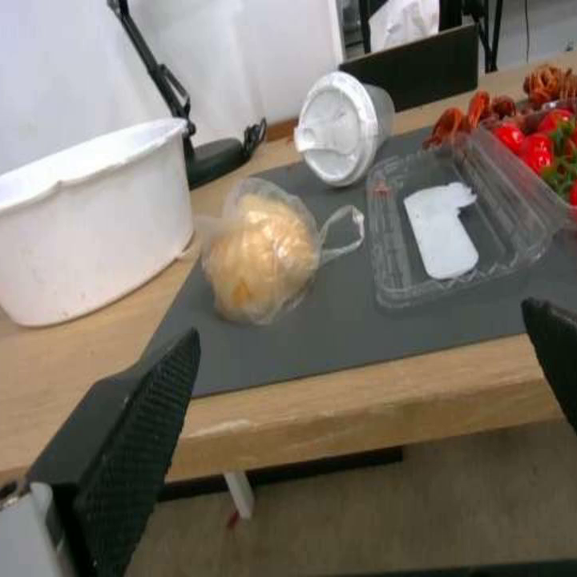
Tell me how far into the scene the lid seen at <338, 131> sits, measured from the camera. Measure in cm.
40.8
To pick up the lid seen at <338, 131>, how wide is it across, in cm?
8.8
